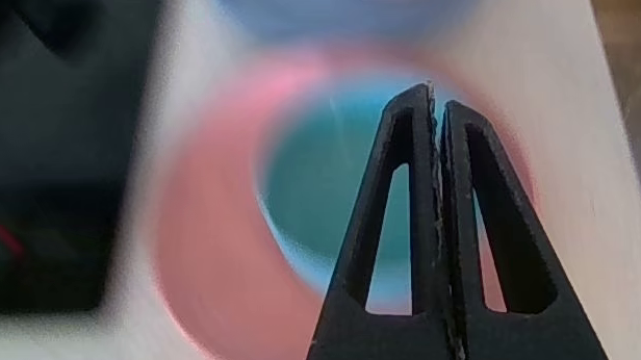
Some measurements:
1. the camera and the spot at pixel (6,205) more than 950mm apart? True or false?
false
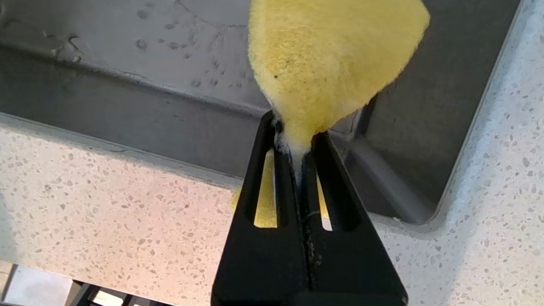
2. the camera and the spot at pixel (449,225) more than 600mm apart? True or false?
false
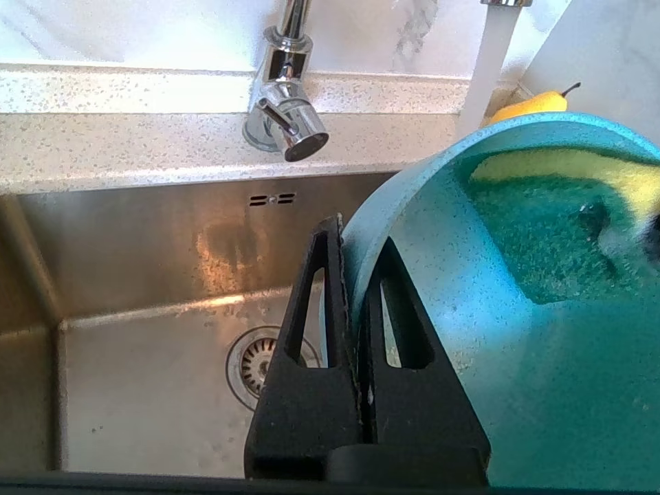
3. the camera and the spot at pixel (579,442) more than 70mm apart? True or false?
true
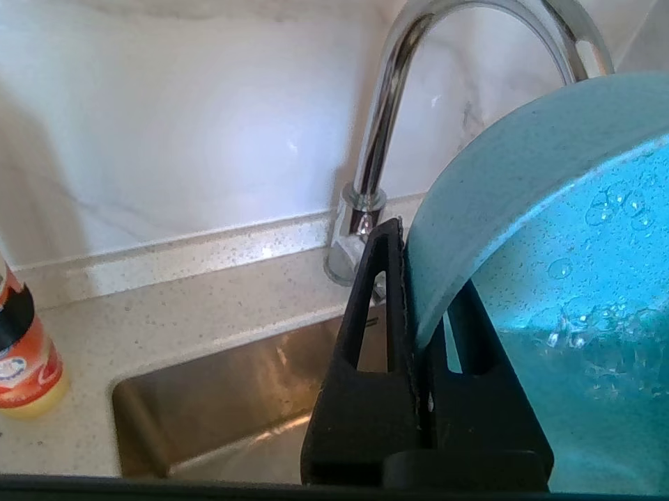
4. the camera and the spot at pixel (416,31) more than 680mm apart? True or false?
false
